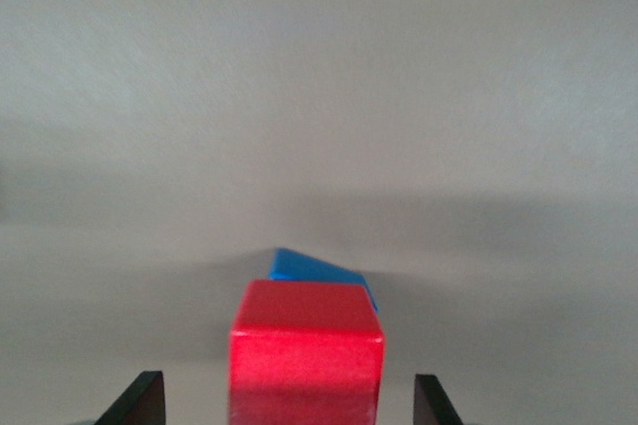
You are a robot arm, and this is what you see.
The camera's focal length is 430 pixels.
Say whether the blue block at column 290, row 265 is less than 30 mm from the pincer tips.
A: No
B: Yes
A: No
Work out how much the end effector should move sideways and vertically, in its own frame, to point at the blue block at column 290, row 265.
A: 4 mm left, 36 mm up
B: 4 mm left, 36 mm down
A: 4 mm left, 36 mm up
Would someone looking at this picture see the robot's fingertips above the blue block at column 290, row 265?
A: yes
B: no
B: no
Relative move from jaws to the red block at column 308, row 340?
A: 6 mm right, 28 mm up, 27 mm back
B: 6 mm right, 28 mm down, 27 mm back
A: 6 mm right, 28 mm up, 27 mm back
